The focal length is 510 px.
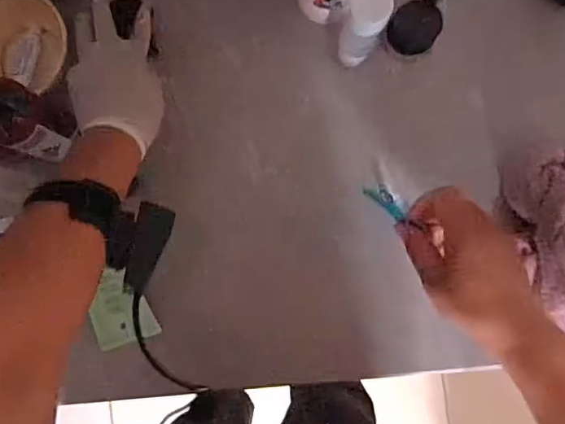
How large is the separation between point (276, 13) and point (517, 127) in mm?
254

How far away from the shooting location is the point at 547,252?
48.6 cm

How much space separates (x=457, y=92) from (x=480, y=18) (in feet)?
0.227

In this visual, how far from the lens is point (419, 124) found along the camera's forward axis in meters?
0.535

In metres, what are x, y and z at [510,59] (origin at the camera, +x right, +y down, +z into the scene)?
(0.207, -0.143, 0.520)

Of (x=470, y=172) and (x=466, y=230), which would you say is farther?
(x=470, y=172)

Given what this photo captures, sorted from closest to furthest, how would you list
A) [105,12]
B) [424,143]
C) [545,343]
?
1. [545,343]
2. [105,12]
3. [424,143]

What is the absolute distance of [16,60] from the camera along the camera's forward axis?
1.643 feet

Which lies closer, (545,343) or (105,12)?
(545,343)

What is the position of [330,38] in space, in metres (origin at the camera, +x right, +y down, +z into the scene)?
(0.044, -0.172, 0.523)

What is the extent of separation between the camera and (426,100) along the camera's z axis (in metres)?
0.532

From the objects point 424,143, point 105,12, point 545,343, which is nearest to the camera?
point 545,343

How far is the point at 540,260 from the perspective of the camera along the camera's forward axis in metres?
0.491

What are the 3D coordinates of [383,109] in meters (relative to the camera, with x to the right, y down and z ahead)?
(0.096, -0.102, 0.531)

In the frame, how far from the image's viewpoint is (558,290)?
486 mm

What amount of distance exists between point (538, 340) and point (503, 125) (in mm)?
216

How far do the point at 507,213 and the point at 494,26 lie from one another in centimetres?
17.5

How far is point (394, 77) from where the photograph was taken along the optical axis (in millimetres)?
532

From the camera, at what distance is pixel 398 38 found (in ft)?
1.688

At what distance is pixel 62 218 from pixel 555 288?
41.7cm

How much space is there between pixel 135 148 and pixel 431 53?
30.4cm

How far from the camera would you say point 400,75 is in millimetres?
531
